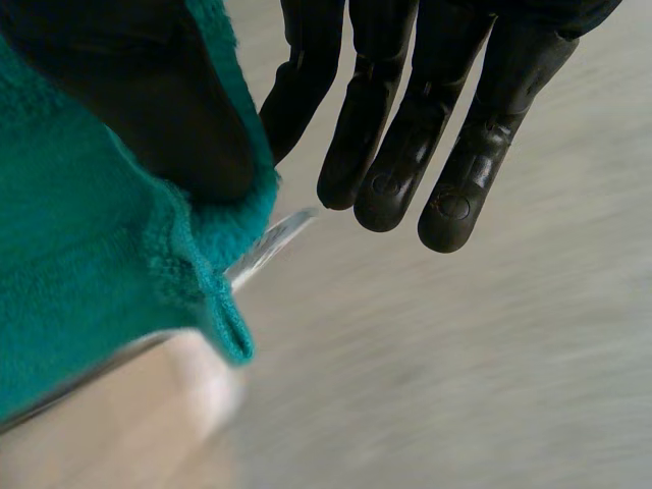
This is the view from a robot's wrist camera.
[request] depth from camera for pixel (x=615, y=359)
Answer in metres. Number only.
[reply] 0.580
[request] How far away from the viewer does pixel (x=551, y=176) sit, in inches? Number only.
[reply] 21.0
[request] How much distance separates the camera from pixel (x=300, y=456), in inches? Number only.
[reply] 26.9
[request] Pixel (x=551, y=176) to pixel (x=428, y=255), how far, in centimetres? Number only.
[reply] 19.3
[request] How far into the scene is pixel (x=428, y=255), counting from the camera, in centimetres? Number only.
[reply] 57.8
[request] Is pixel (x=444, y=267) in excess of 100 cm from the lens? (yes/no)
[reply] no
